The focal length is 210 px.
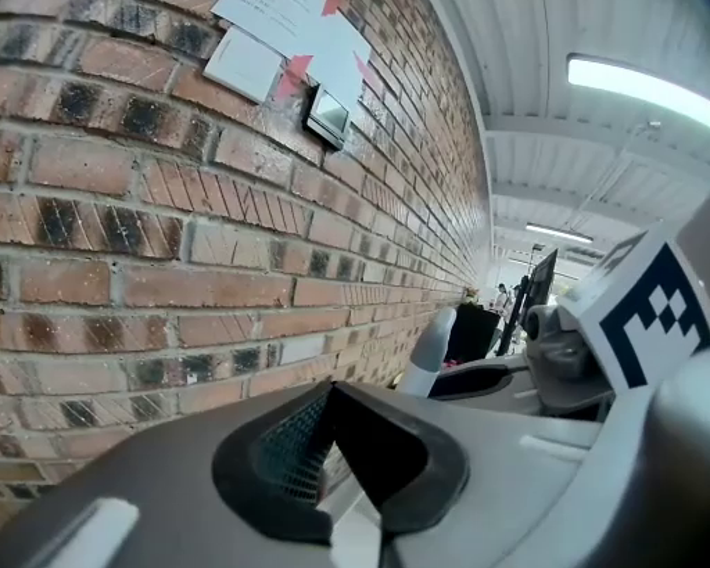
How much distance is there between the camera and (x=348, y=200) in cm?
40.5

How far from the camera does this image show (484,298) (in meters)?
2.998

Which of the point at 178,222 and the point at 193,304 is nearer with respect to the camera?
the point at 178,222

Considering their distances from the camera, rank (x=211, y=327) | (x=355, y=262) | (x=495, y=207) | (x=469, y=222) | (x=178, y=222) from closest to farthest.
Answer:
(x=178, y=222), (x=211, y=327), (x=355, y=262), (x=469, y=222), (x=495, y=207)

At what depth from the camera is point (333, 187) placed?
0.363 meters

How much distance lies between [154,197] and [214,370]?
0.831 ft

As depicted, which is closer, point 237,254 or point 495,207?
point 237,254

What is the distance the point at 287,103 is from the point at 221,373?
42.9 centimetres

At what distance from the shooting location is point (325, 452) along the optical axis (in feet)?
0.305

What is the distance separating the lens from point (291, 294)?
0.352 meters

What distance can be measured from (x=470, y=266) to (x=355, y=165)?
215.0cm

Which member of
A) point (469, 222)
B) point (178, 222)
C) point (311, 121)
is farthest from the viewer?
point (469, 222)

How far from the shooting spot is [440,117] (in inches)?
28.01

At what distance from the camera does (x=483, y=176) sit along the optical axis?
1873 mm

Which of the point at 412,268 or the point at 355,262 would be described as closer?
the point at 355,262

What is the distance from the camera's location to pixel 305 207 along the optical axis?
0.326m

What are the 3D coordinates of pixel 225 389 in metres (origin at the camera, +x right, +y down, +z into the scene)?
(-0.210, 0.178, 0.283)

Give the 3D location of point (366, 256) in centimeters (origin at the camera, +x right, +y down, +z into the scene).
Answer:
(2.9, -6.5, 50.5)

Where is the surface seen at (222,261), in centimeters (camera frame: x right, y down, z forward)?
(-17.3, -3.1, 24.1)

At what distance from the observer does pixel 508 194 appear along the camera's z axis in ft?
10.307

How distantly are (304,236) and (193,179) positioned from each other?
0.189 m

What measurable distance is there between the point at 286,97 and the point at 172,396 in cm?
47.4

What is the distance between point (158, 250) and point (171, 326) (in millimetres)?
98
